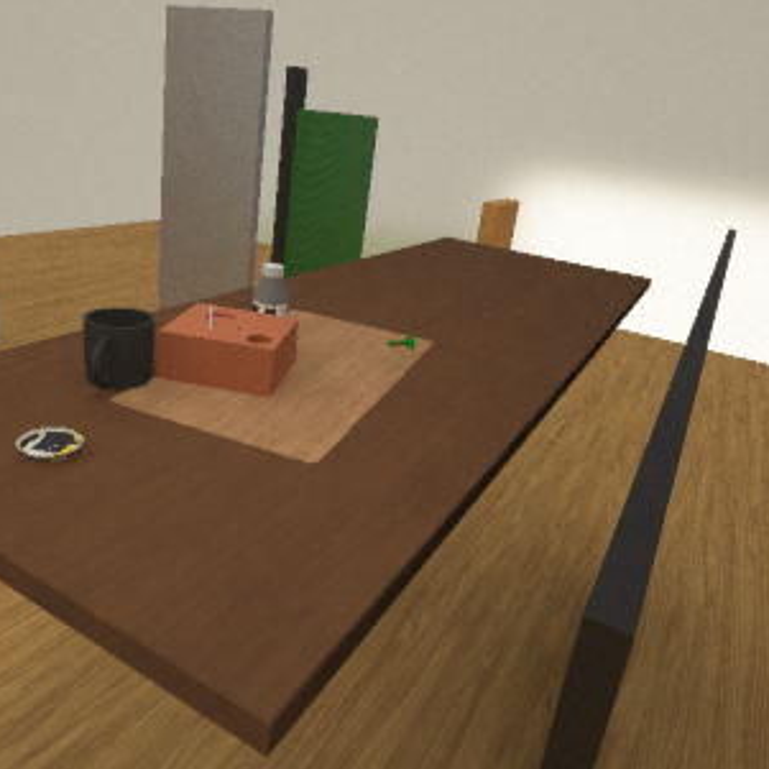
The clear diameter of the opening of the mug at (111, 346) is 72 mm.
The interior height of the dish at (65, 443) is 8 mm.
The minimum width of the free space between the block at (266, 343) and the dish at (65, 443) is 177 mm.
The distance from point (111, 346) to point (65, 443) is 145 mm.
